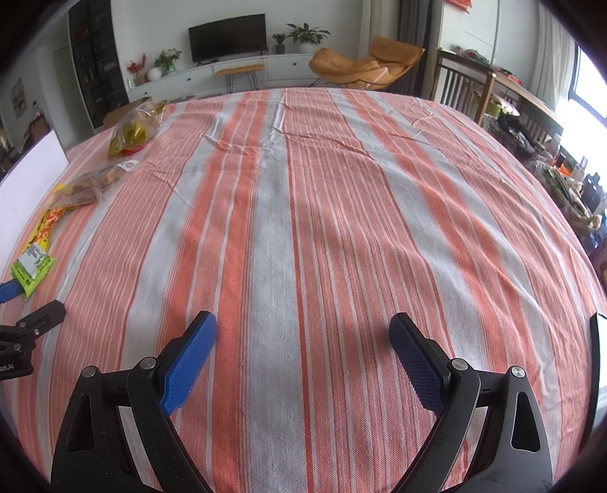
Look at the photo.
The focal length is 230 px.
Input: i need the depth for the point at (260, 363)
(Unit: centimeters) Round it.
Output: 10
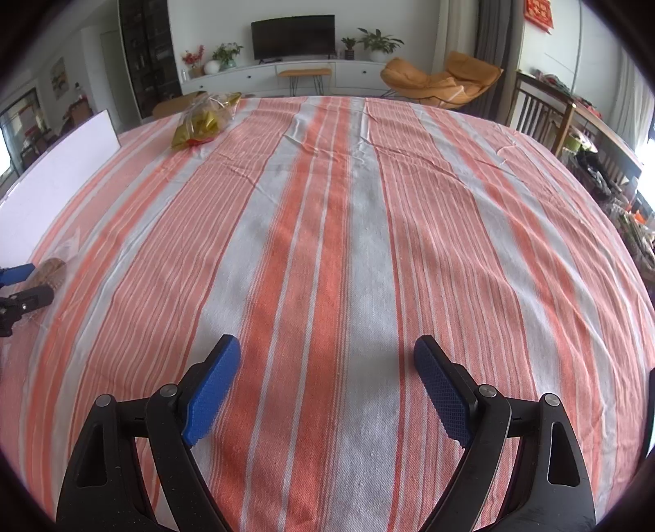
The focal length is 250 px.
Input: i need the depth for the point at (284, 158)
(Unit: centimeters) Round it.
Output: 22
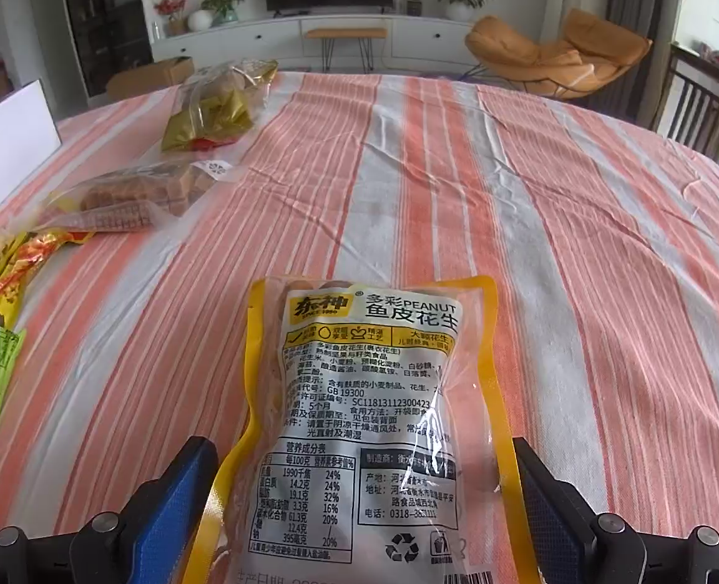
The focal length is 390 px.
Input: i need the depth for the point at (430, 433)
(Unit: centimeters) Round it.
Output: 9
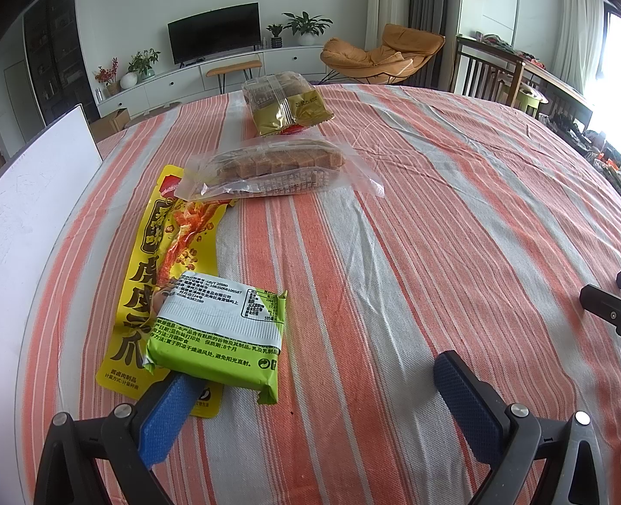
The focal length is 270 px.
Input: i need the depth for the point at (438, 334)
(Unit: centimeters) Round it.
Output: 11
